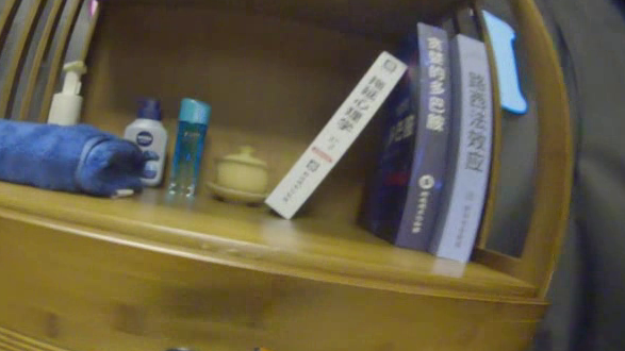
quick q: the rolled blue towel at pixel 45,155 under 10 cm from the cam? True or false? False
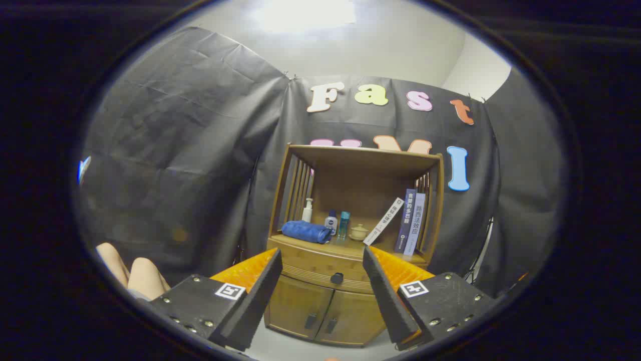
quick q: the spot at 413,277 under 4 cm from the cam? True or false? False
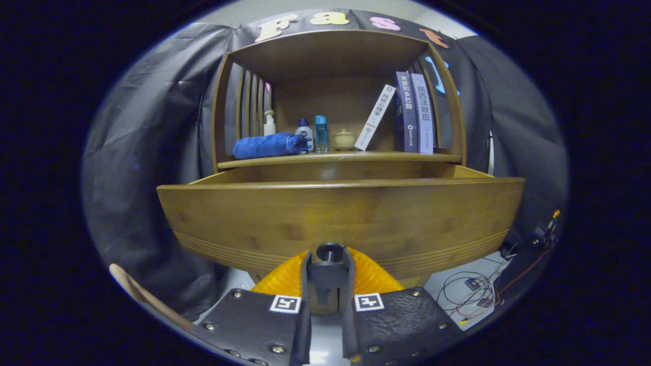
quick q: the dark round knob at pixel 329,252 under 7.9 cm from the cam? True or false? False
